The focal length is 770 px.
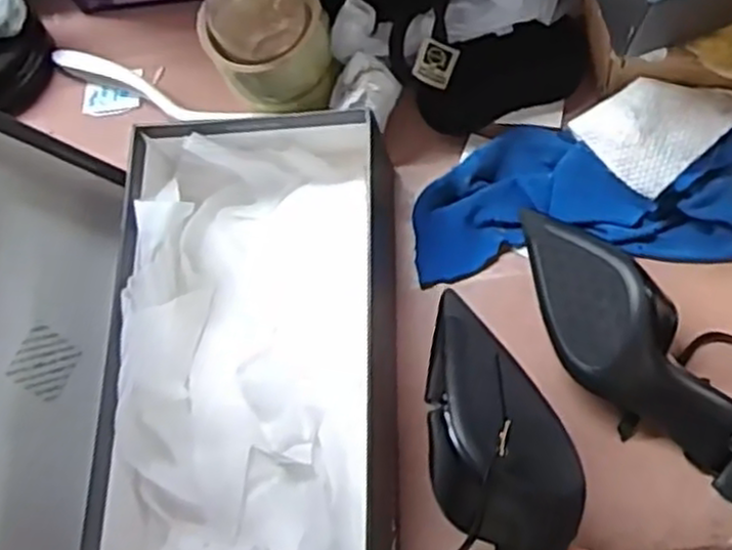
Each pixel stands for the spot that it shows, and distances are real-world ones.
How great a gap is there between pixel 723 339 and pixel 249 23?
0.385 metres

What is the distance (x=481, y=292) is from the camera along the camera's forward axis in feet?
1.751

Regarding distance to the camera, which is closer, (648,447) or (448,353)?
(448,353)

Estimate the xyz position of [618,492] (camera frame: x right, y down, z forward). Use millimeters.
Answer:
(158, 136, 474)

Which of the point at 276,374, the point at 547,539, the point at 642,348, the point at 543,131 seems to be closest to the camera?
the point at 547,539

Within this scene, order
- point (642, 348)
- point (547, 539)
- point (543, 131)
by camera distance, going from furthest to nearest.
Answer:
point (543, 131) → point (642, 348) → point (547, 539)

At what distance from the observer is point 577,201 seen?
0.516m

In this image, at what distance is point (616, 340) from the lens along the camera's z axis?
45.0 cm

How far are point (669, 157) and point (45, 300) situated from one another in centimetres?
40.7

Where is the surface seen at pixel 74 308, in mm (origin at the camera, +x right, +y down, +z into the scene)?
(-184, 20, 533)

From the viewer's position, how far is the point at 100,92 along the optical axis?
63.8 centimetres

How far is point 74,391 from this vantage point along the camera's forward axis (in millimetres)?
529

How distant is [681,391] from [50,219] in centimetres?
41.1

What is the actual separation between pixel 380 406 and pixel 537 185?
0.199 m

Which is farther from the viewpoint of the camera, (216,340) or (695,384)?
(216,340)

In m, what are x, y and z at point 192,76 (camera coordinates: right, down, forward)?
(-0.140, -0.165, 0.654)

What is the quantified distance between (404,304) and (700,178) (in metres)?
0.219

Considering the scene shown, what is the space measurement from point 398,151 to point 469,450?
0.263 metres

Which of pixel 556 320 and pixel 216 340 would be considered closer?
pixel 556 320

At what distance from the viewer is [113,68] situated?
0.629m

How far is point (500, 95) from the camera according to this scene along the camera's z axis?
0.567 m

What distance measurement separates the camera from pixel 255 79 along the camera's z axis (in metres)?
0.543

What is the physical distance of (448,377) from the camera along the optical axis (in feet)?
1.311
